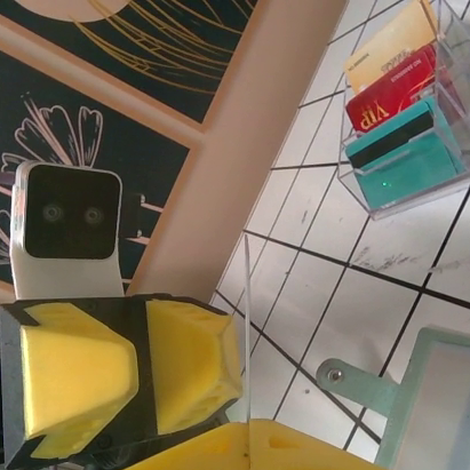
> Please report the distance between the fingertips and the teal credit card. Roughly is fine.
Close to 287 mm.
